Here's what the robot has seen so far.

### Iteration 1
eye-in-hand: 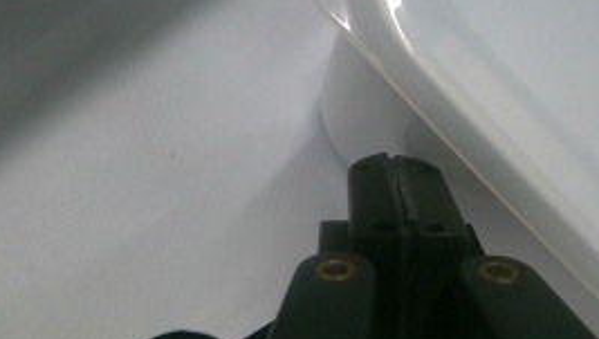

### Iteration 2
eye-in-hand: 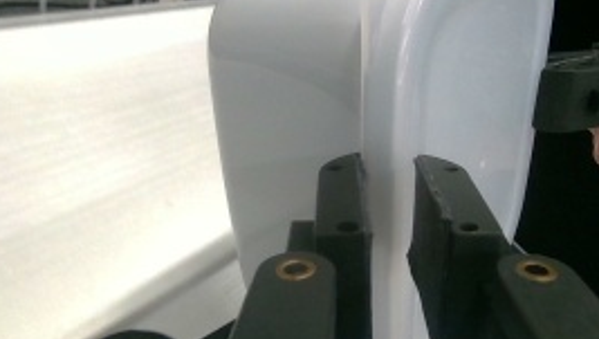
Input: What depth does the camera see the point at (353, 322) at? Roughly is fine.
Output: 3 inches
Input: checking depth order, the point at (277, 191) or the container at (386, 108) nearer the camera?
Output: the container at (386, 108)
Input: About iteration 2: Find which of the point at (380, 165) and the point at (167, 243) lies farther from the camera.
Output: the point at (167, 243)
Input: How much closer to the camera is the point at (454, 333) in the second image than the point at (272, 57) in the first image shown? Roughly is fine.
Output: 3 inches
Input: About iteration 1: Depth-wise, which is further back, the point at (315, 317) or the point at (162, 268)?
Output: the point at (162, 268)
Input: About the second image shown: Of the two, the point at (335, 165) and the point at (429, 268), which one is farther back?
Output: the point at (335, 165)
